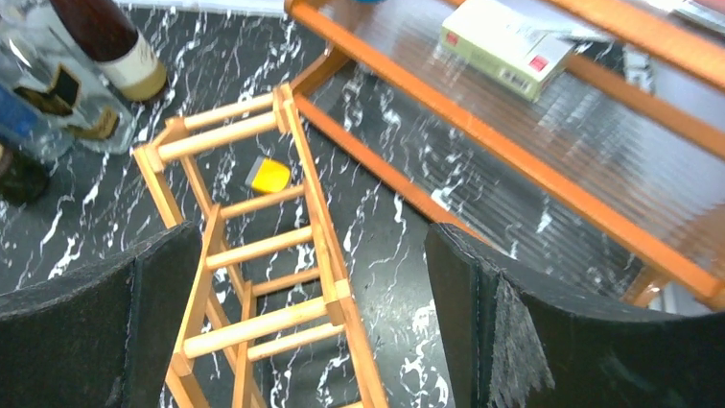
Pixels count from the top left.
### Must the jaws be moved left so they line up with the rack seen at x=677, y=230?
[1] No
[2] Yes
[1] No

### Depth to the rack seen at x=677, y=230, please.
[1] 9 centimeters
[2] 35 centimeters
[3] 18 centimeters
[2] 35 centimeters

